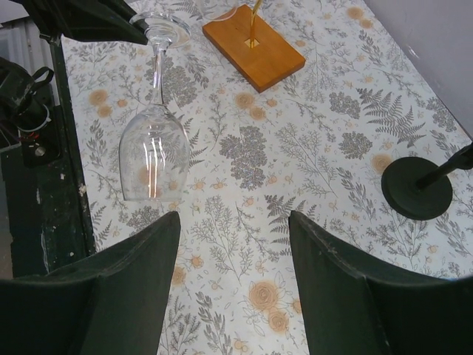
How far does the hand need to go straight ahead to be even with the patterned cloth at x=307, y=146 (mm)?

About 318 millimeters.

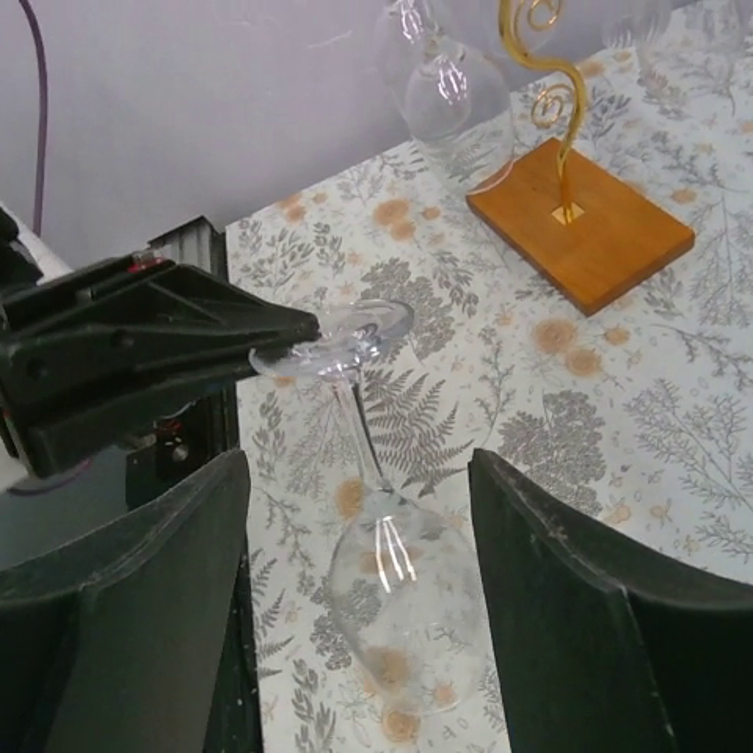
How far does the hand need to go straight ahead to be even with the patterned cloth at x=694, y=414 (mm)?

About 216 millimeters.

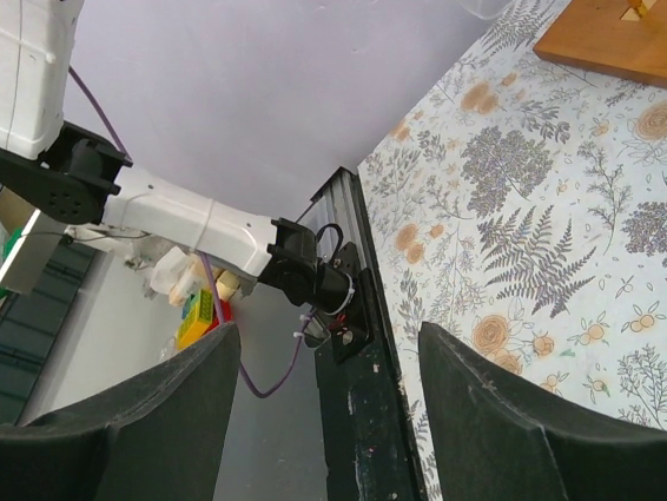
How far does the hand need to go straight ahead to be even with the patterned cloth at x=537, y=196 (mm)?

About 281 millimeters.

